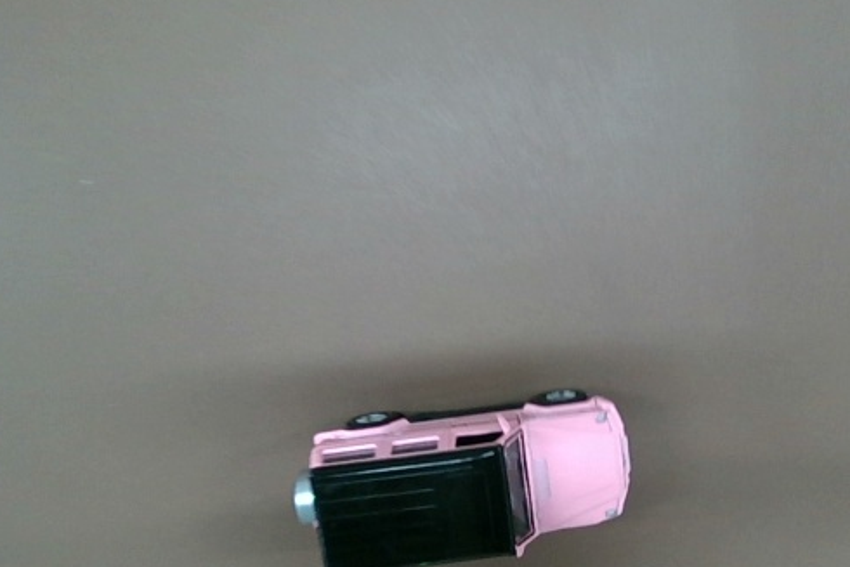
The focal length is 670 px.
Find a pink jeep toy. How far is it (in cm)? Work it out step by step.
Pixel: (418, 489)
Edge pixels: (294, 502), (629, 462)
Span in pixels = √((629 - 294)² + (502 - 462)²) = 337 px
Real span ≈ 13.0 cm
Distance = focal length · real span / span in pixels = 670 · 13.0 / 337 = 25.8 cm
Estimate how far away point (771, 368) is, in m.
0.288
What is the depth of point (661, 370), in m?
0.288
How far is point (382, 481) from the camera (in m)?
0.243
